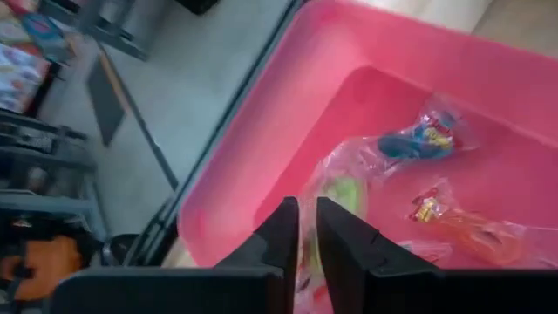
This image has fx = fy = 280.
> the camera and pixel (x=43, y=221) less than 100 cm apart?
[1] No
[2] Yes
1
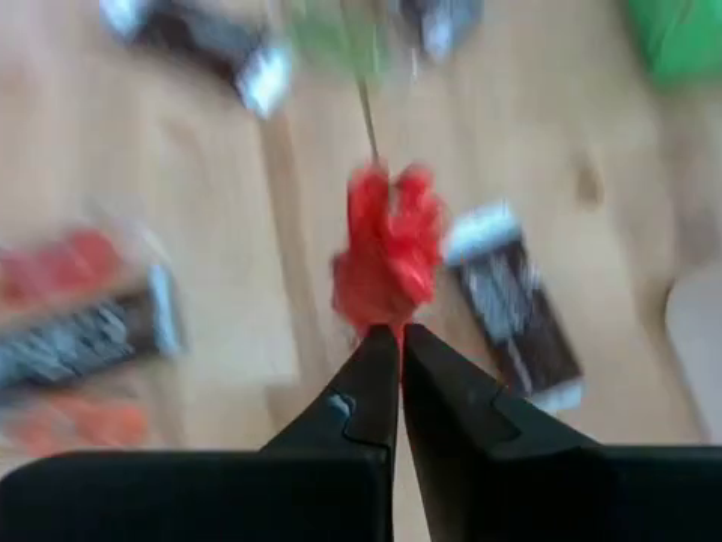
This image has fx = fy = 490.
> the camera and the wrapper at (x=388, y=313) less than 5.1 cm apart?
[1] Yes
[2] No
2
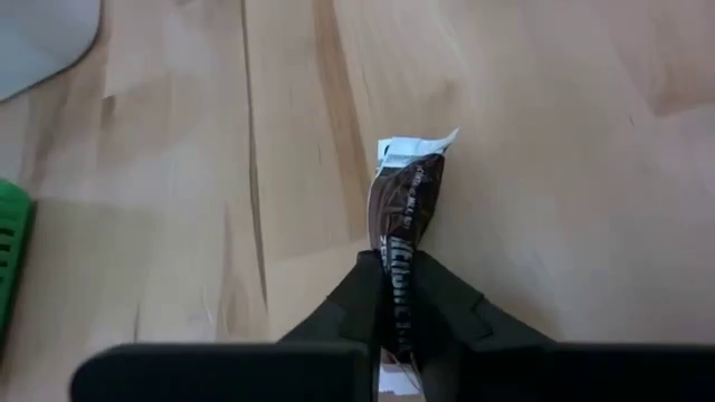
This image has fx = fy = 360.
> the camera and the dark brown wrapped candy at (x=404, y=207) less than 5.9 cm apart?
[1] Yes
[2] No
2
